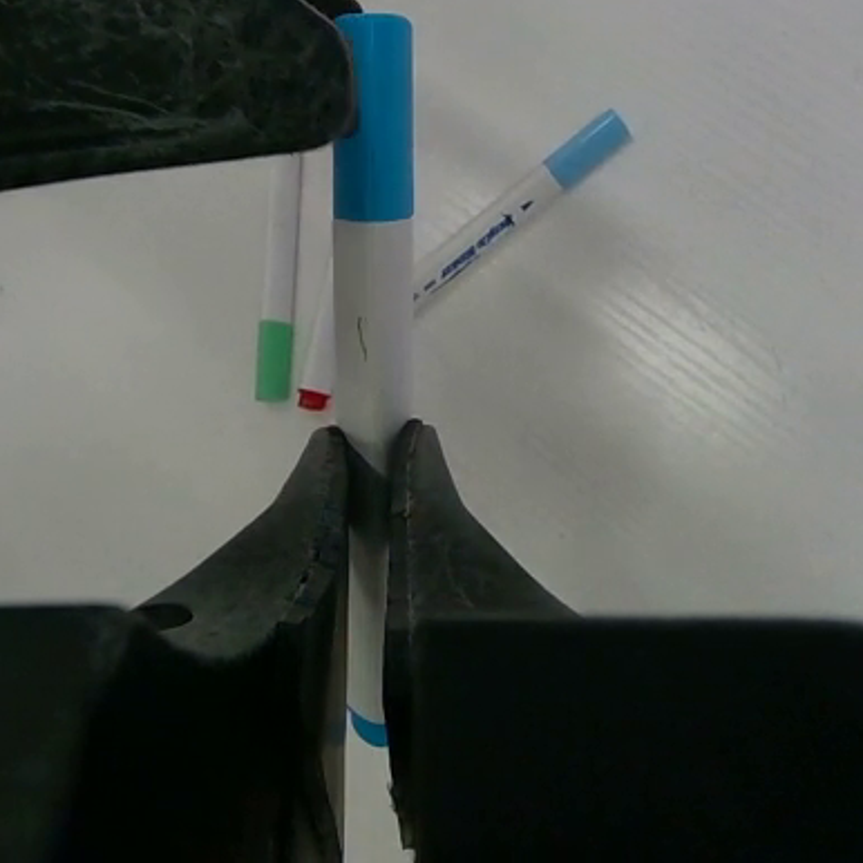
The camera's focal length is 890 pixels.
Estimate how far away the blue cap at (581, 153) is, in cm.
31.0
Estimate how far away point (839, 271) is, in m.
0.273
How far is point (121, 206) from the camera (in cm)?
38.8
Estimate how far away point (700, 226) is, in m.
0.291
